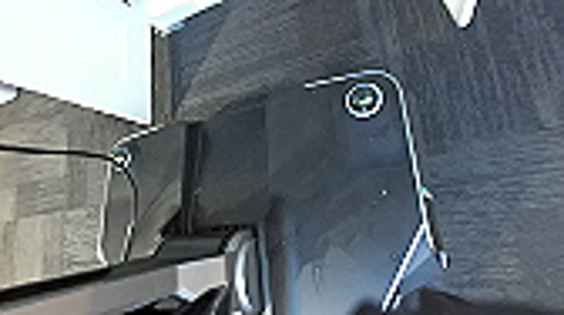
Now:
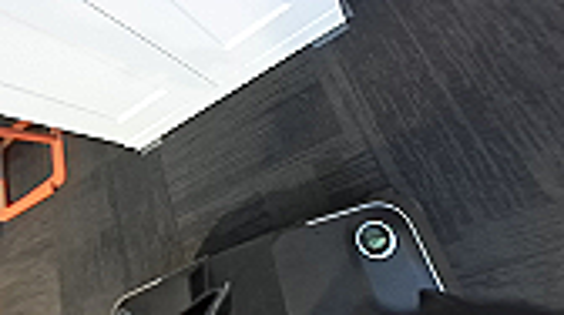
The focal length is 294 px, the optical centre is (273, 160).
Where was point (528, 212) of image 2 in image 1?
[518, 136]
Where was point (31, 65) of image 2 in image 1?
out of view
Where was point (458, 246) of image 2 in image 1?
[441, 158]
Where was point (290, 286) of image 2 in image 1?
[276, 137]
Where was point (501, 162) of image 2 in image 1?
[508, 86]
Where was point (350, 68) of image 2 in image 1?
out of view
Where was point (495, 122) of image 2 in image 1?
[515, 46]
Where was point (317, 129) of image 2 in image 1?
[336, 31]
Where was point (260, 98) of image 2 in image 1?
out of view
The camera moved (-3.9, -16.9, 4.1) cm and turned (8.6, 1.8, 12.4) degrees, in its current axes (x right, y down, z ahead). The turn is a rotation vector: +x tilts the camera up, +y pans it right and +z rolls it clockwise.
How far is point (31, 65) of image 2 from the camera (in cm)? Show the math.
Same point in image 1: out of view, so can't triangulate
Depth: about 59.1 cm
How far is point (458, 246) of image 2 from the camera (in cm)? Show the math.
Same point in image 1: (441, 158)
Lens distortion: small
With the camera's turn undone = (441, 158) rotated by (-8.6, -1.8, -12.4) degrees = (430, 167)
Shift in y = 167 - 246 = -79 px
Pixels from centre = 167 - 160 = 7 px
Depth = (focal length * move down - pixels from centre * move ahead) / shift = (294 * (-16.9) - 7 * 4.1) / (-79) = (-4968.6 - 28.7) / (-79) = -4997.3 / (-79) = 63.3 cm
